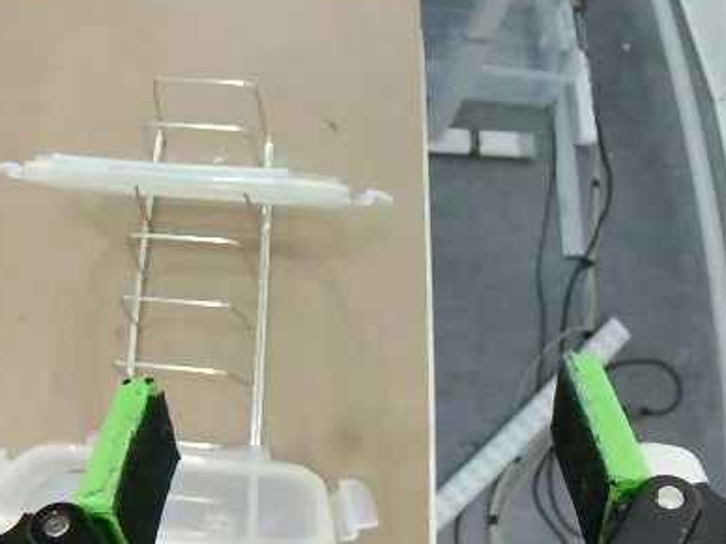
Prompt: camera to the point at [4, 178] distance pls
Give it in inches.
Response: 19.6 inches

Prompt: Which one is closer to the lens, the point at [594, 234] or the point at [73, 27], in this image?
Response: the point at [73, 27]

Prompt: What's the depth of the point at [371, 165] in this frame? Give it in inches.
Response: 21.9 inches

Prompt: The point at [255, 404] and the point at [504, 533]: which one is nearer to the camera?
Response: the point at [255, 404]

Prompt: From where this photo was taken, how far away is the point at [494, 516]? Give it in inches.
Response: 51.9 inches

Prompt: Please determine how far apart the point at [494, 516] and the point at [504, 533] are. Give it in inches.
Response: 1.7 inches

